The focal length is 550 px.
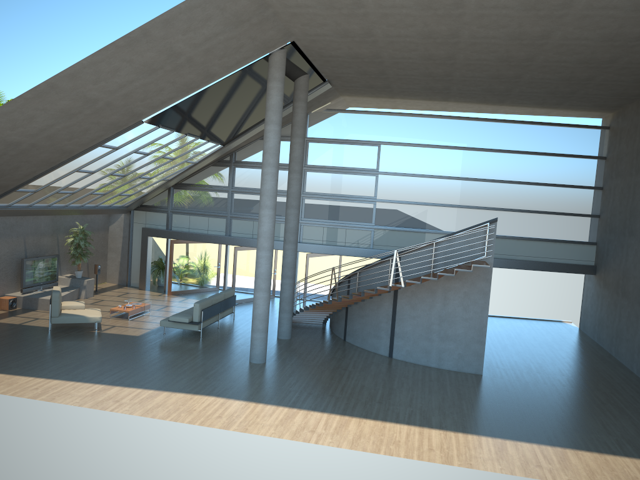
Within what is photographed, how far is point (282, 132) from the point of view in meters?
18.5

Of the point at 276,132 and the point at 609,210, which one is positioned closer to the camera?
the point at 276,132

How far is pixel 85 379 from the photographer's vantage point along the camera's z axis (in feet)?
35.0

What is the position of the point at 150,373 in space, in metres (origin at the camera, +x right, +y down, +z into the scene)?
(-3.45, 2.71, 11.25)

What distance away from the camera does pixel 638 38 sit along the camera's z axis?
33.4 ft

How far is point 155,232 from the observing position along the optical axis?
19.9 metres

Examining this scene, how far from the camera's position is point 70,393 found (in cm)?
989

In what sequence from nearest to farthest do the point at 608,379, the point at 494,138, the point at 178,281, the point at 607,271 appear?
1. the point at 608,379
2. the point at 607,271
3. the point at 494,138
4. the point at 178,281

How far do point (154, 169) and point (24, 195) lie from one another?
379 centimetres

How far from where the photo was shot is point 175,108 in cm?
1265

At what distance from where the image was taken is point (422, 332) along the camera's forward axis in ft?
43.2

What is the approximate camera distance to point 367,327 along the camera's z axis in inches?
559

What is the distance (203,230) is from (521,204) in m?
10.8

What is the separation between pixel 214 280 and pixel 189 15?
13202 millimetres

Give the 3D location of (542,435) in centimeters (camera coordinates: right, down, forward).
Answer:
(382, 336, 954)

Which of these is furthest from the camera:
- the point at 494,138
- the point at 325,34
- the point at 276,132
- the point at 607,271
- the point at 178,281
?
the point at 178,281

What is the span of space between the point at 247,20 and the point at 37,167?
6.24 meters

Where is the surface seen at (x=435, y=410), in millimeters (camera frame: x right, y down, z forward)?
(2153, 3180, 10349)

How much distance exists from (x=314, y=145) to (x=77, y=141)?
26.4 ft

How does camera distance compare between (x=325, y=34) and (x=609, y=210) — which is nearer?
(x=325, y=34)

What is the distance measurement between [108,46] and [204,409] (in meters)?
6.24

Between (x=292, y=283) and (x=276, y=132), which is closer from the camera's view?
(x=276, y=132)

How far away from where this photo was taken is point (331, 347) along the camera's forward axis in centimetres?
1420
